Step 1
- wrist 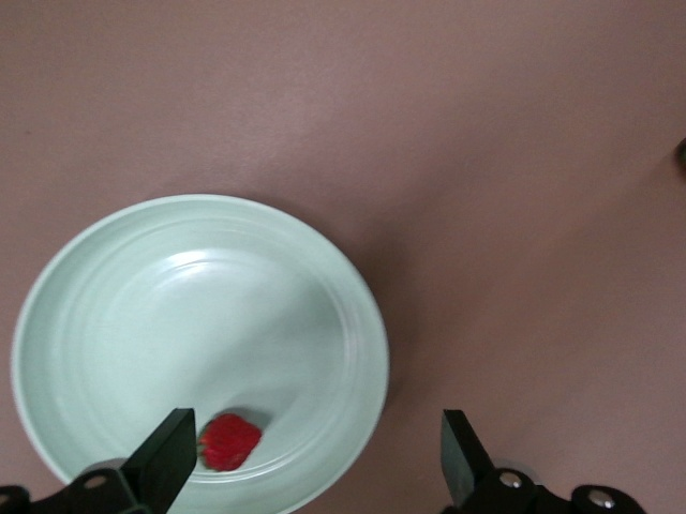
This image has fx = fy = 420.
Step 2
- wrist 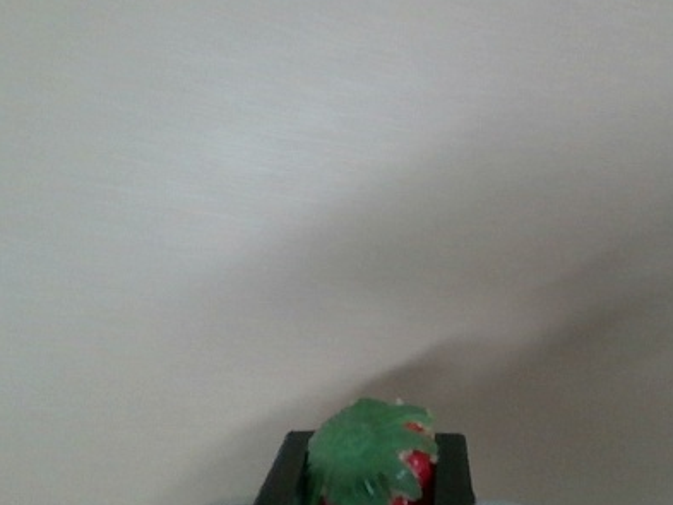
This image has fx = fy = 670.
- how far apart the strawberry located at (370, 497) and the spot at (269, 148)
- 11.1 cm
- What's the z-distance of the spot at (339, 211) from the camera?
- 20.9 cm
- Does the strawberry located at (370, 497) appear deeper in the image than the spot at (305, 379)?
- no
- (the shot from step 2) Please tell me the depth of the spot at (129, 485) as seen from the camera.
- 22.5 cm
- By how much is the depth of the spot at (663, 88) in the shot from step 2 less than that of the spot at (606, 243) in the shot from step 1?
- 7.6 cm
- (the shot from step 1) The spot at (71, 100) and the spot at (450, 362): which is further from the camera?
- the spot at (450, 362)
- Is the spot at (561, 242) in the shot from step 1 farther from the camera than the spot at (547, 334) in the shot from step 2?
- yes
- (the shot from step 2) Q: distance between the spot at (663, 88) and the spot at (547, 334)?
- 8.5 cm
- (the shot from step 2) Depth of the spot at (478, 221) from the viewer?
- 20.4 cm
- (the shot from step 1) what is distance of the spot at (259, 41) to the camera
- 22.7 cm
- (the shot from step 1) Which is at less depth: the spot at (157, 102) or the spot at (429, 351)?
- the spot at (157, 102)
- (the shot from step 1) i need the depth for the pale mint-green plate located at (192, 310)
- 24.0 cm
